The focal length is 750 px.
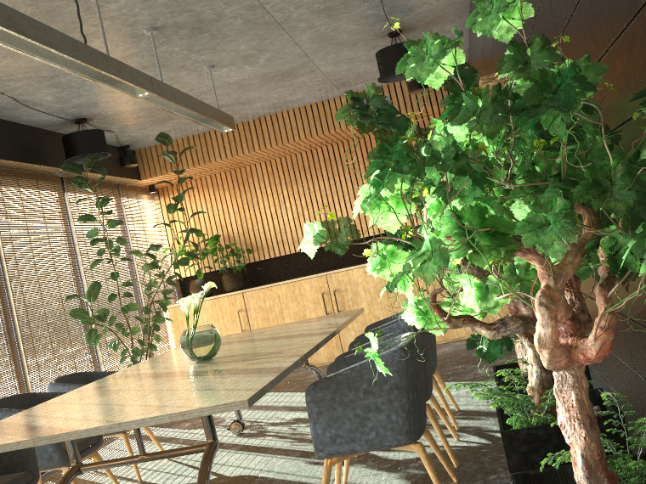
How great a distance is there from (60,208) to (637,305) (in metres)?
7.26

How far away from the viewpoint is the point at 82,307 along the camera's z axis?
8.60 metres

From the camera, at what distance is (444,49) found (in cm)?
143

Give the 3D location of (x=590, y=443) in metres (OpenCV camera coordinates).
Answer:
(0.53, 0.40, 1.51)

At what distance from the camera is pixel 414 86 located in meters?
9.17

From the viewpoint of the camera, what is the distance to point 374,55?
818 centimetres

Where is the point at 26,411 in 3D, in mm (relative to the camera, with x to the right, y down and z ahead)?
(-1828, 1046, 4603)

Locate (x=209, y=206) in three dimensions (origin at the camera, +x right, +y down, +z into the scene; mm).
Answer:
(-1725, -536, 11405)

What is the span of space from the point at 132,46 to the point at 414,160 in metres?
5.01

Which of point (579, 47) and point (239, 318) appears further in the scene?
point (239, 318)

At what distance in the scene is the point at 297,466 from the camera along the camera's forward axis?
556cm

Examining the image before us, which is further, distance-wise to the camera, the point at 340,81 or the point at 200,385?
the point at 340,81

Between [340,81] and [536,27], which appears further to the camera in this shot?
[340,81]

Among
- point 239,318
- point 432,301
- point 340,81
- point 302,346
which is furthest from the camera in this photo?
point 239,318

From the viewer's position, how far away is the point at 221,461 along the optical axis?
6.22 meters

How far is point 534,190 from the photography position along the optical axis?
4.90ft

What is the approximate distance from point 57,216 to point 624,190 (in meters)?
8.09

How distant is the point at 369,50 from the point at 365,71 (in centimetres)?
90

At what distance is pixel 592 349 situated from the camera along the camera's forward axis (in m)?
1.43

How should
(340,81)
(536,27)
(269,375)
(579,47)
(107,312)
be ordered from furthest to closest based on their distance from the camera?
(340,81) → (107,312) → (269,375) → (536,27) → (579,47)

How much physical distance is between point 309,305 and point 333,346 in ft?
2.15

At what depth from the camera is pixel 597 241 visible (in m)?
1.50

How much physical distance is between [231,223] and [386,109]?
392 inches
